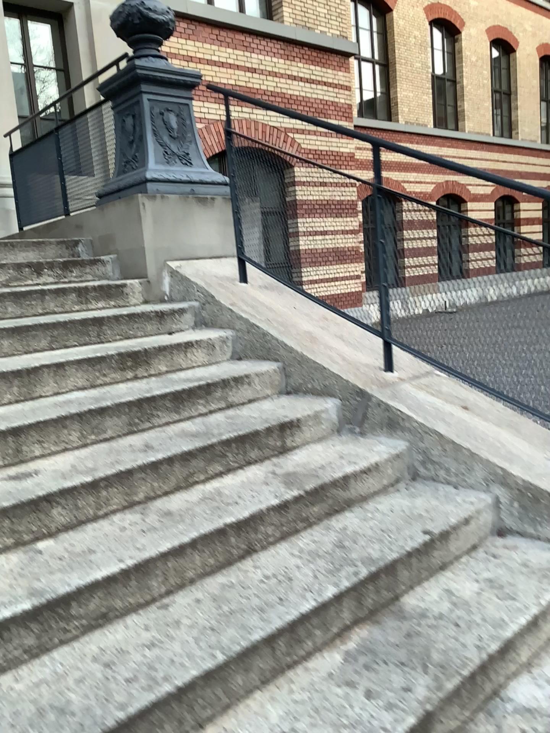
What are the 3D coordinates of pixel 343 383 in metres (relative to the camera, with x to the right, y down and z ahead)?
(0.30, 0.11, 2.57)

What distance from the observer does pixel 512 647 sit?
1.65 m

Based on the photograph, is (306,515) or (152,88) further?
(152,88)

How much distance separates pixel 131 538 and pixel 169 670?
16.5 inches

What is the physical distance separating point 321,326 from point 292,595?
159 cm

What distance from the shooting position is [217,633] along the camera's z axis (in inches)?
58.5

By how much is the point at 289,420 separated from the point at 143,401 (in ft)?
1.94

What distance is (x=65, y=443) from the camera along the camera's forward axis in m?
2.09

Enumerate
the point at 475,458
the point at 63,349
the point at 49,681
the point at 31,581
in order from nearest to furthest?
the point at 49,681 < the point at 31,581 < the point at 475,458 < the point at 63,349

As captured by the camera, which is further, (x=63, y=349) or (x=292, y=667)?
(x=63, y=349)

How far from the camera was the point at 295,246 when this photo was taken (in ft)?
9.88

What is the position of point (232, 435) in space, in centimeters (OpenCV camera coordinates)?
(-15, 28, 219)

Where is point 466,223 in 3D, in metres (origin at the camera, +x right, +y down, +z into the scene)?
(0.75, -0.53, 2.37)

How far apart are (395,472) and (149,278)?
1.82 m

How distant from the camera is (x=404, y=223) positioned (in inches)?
99.9

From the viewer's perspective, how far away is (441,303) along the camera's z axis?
2.50 metres

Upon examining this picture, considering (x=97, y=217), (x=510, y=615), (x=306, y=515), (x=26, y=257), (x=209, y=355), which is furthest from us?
(x=97, y=217)

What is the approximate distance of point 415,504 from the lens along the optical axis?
6.95 ft

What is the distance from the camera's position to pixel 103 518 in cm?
186

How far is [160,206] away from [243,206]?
507 millimetres

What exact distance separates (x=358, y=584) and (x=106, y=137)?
378 cm

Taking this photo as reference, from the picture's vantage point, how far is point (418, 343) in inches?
102

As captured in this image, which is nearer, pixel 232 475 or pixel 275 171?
pixel 232 475
